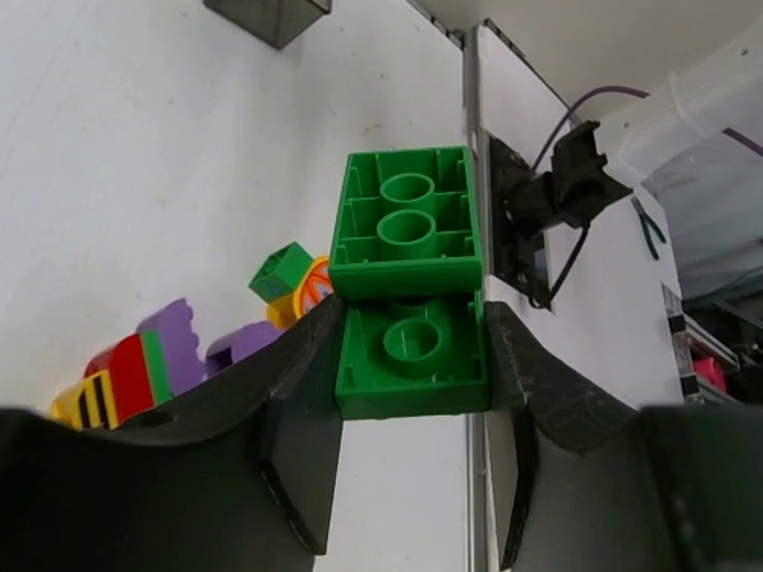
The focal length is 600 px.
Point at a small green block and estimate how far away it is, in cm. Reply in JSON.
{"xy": [283, 270], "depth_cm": 39.5}
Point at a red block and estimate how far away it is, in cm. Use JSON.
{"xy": [123, 359], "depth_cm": 29.8}
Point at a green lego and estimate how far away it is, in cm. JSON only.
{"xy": [408, 238], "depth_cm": 14.1}
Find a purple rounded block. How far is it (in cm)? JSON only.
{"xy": [174, 321], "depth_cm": 32.5}
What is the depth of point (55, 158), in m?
0.34
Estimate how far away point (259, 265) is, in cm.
41.9
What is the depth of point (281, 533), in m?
0.09
